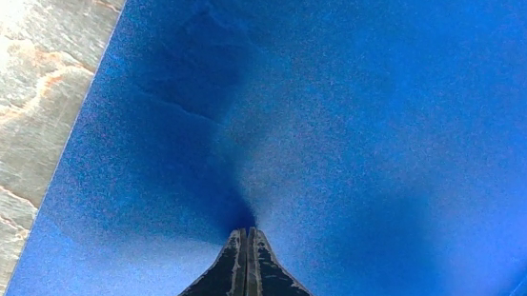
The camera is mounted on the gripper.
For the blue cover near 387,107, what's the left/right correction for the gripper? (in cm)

5 centimetres right

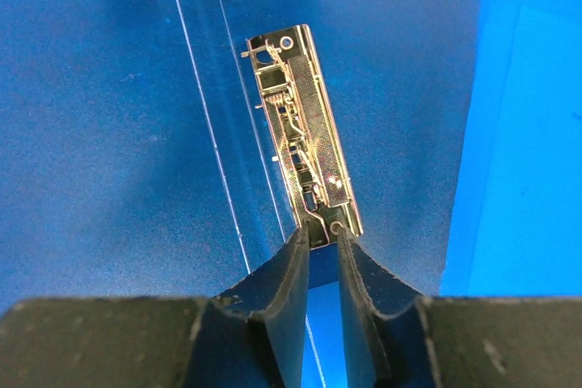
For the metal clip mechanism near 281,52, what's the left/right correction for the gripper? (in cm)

2 centimetres left

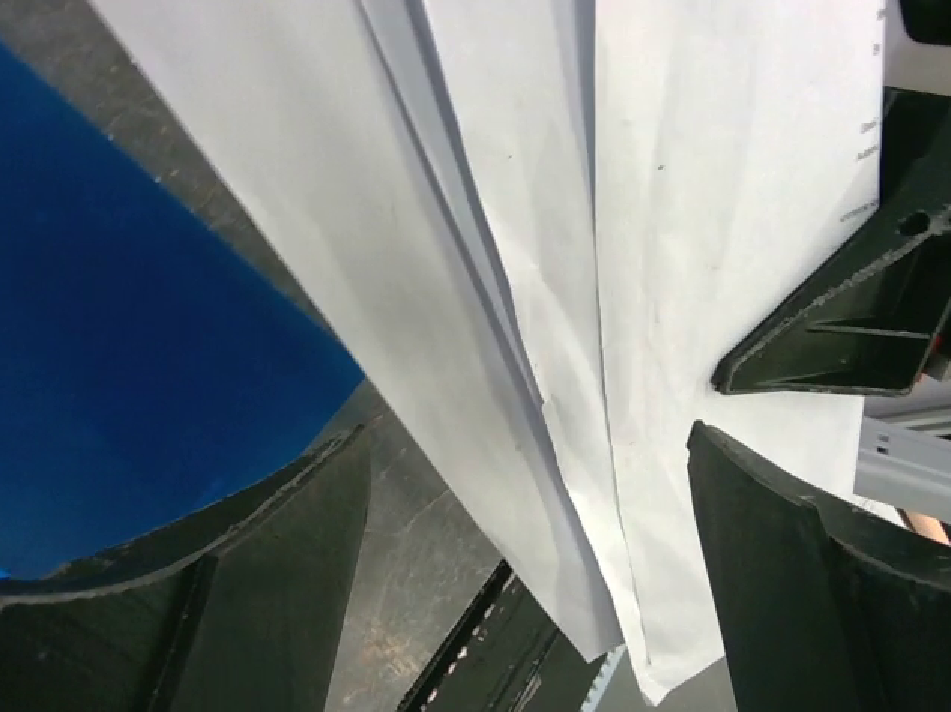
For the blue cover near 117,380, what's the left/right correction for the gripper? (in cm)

23 centimetres left

